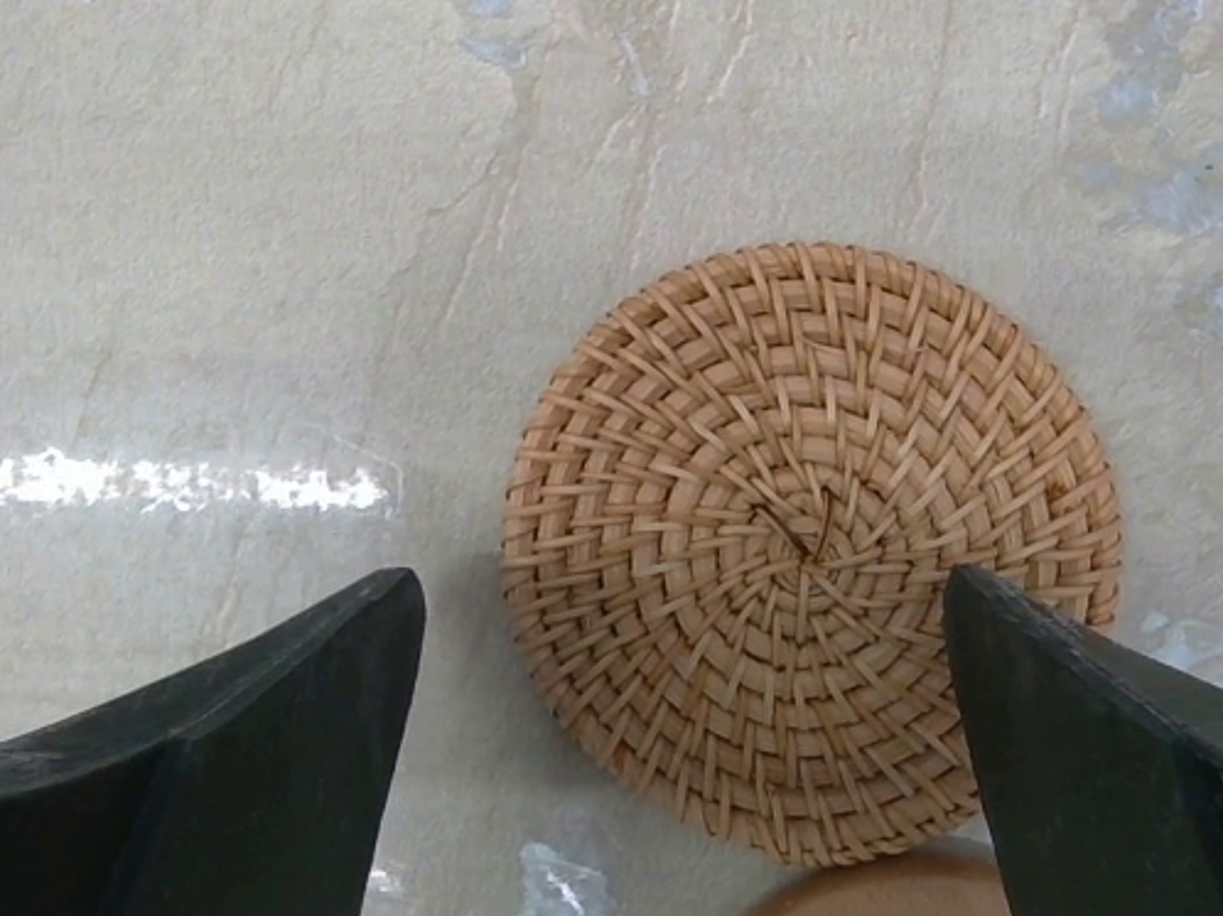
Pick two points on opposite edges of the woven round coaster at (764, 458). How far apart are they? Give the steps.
Actual span: about 9.6 cm
Opposite edges: (632, 783), (975, 295)
Apparent span = sqrt((975 - 632)^2 + (783 - 295)^2) = 596 px
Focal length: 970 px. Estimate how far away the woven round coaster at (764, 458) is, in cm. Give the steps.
Distance from the camera = focal length * actual span / apparent span = 970 * 9.6 / 596 = 15.6 cm
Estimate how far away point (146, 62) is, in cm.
16.2
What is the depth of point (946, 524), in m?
0.154
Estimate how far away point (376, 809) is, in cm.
12.8
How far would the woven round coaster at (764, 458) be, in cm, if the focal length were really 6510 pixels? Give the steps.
Distance from the camera = focal length * actual span / apparent span = 6510 * 9.6 / 596 = 104.9 cm
